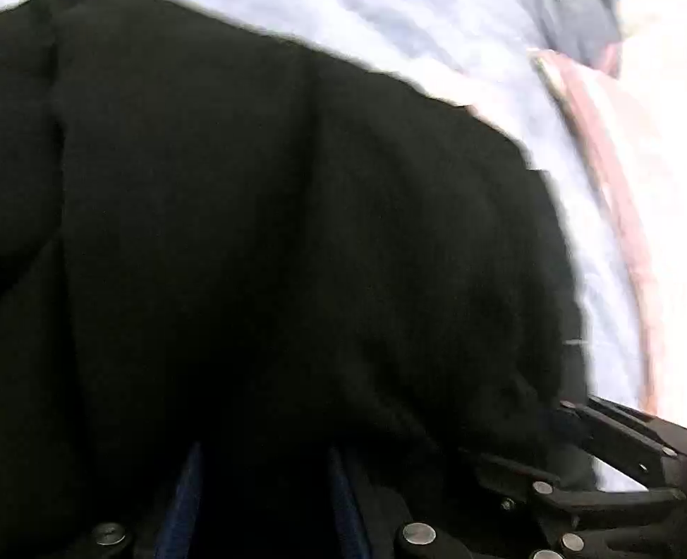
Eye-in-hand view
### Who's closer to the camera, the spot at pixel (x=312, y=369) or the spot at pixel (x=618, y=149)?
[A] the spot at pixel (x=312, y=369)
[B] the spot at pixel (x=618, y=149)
A

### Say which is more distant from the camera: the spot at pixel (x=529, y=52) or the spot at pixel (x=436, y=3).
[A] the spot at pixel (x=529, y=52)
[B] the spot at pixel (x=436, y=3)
A

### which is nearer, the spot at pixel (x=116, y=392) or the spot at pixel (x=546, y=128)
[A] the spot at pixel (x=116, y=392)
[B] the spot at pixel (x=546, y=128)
A

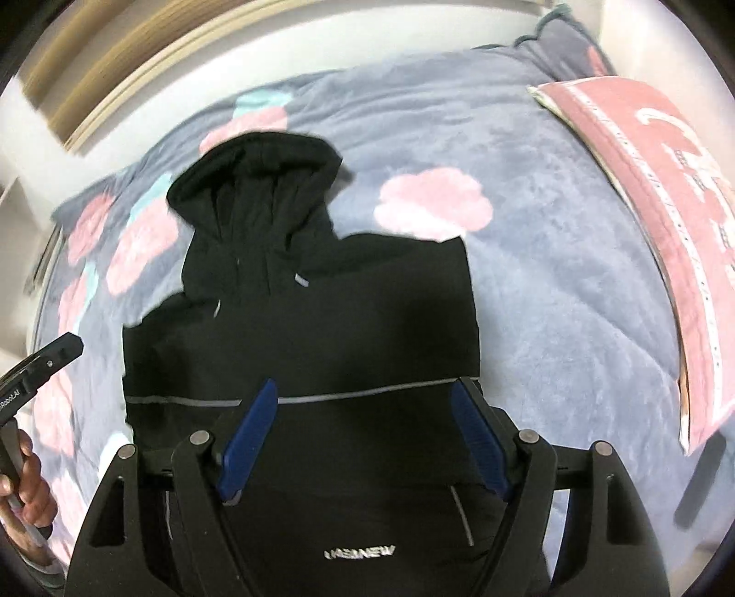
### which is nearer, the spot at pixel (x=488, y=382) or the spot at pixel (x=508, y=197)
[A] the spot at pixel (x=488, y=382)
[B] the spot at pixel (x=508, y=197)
A

